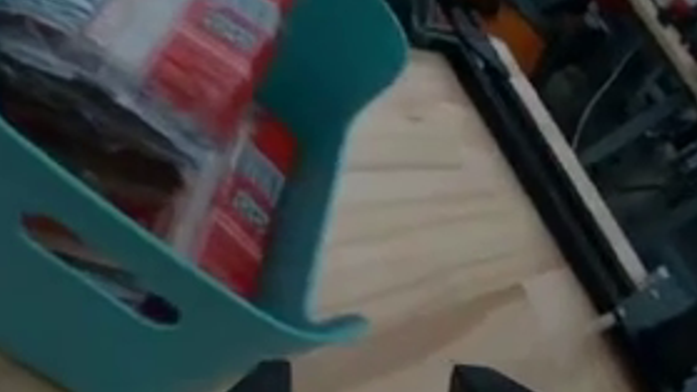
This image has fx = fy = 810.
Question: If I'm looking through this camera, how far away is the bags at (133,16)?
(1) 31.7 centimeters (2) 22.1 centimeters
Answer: (1) 31.7 centimeters

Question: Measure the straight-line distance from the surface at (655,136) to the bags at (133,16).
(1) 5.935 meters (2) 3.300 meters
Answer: (2) 3.300 meters

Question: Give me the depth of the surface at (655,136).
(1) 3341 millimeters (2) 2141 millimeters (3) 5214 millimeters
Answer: (1) 3341 millimeters

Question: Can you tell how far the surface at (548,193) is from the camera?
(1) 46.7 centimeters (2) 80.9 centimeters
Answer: (2) 80.9 centimeters

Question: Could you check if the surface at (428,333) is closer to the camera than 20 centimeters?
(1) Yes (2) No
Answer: (2) No

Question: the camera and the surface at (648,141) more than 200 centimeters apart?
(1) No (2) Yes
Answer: (2) Yes

